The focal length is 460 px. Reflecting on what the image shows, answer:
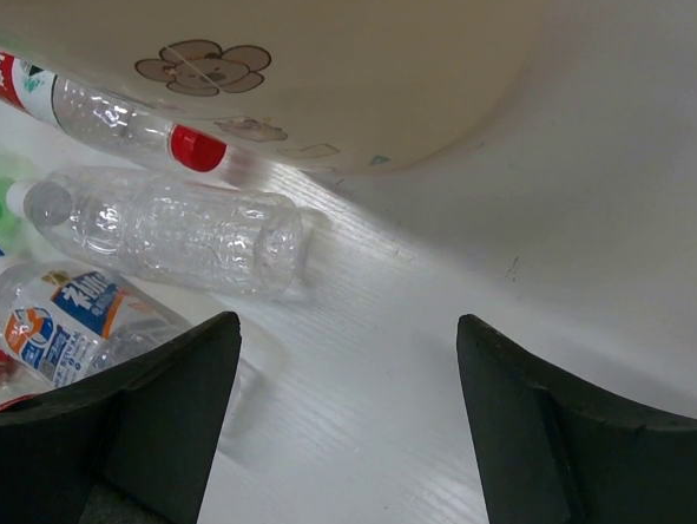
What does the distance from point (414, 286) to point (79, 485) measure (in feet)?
0.721

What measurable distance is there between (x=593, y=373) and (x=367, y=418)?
0.130 meters

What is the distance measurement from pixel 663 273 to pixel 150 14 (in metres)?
0.251

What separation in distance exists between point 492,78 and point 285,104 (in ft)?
0.368

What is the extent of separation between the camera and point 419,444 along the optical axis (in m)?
0.269

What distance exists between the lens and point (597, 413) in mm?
70

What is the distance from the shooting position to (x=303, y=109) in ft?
0.482

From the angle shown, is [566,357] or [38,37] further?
[566,357]

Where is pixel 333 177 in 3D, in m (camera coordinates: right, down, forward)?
(-0.009, -0.053, 0.293)

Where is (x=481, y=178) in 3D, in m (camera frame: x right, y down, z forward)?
(0.076, -0.048, 0.263)

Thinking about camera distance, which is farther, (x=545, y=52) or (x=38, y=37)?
(x=545, y=52)

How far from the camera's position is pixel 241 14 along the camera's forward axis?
98mm

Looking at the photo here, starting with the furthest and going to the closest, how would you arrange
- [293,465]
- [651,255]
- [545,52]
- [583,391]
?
[293,465], [545,52], [651,255], [583,391]

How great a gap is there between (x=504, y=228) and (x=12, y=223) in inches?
14.99

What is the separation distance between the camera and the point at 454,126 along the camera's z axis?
0.752 ft

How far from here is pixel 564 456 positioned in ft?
0.225

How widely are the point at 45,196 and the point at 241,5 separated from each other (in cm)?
27.4

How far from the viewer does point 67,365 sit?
275 mm

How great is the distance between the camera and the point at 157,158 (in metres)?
0.315

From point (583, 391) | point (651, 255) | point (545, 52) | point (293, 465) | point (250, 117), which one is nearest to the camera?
point (583, 391)

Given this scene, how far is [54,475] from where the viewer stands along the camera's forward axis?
63 millimetres

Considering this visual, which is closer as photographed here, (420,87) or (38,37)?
(38,37)

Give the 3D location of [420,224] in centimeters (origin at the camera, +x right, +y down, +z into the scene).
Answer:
(4.3, -2.2, 27.3)
